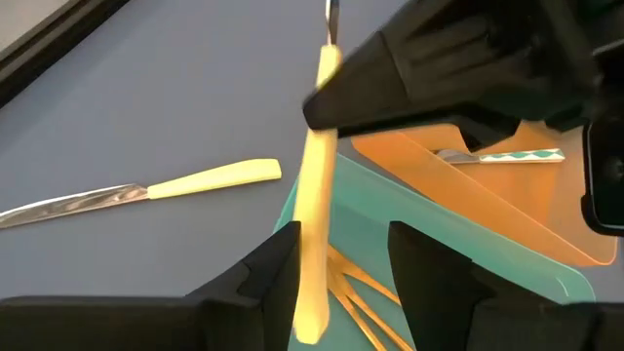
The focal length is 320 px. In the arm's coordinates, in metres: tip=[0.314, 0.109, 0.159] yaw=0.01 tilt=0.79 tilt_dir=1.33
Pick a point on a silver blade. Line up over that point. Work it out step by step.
Silver blade: pixel (55, 208)
Going straight down, the gripper lands at: (332, 242)
Offset right in the image ≈ -0.172 m
Offset up in the image ≈ 0.047 m
Image right, in the arm's axes = (cos(yaw), sin(yaw)) = (cos(0.01), sin(0.01)) = (1.000, 0.010)
Image up, in the arm's axes = (-sin(yaw), cos(yaw)) = (-0.010, 1.000)
Move = offset right · image right + offset up · image up = -0.172 · (1.000, 0.010) + 0.047 · (-0.010, 1.000) = (-0.172, 0.045) m
Target = tip + move = (0.314, 0.109) + (-0.172, 0.045) = (0.142, 0.154) m
Distance to move = √((-0.172)² + 0.045²) = 0.178 m
Lined up already (within 0.02 m)? 0.178 ≥ 0.02, so no
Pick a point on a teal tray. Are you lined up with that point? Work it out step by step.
Teal tray: pixel (371, 201)
Going straight down, the gripper lands at: (332, 242)
Offset right in the image ≈ 0.074 m
Offset up in the image ≈ 0.064 m
Image right, in the arm's axes = (cos(yaw), sin(yaw)) = (cos(0.01), sin(0.01)) = (1.000, 0.010)
Image up, in the arm's axes = (-sin(yaw), cos(yaw)) = (-0.010, 1.000)
Move = offset right · image right + offset up · image up = 0.074 · (1.000, 0.010) + 0.064 · (-0.010, 1.000) = (0.073, 0.065) m
Target = tip + move = (0.314, 0.109) + (0.073, 0.065) = (0.387, 0.174) m
Distance to move = √(0.073² + 0.065²) = 0.098 m
Lined up (within 0.02 m)? 0.098 ≥ 0.02, so no
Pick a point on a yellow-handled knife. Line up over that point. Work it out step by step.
Yellow-handled knife: pixel (258, 170)
Going straight down, the gripper lands at: (332, 242)
Offset right in the image ≈ -0.024 m
Offset up in the image ≈ 0.089 m
Image right, in the arm's axes = (cos(yaw), sin(yaw)) = (cos(0.01), sin(0.01)) = (1.000, 0.010)
Image up, in the arm's axes = (-sin(yaw), cos(yaw)) = (-0.010, 1.000)
Move = offset right · image right + offset up · image up = -0.024 · (1.000, 0.010) + 0.089 · (-0.010, 1.000) = (-0.025, 0.089) m
Target = tip + move = (0.314, 0.109) + (-0.025, 0.089) = (0.289, 0.198) m
Distance to move = √((-0.025)² + 0.089²) = 0.092 m
Lined up already (within 0.02 m)? 0.092 ≥ 0.02, so no
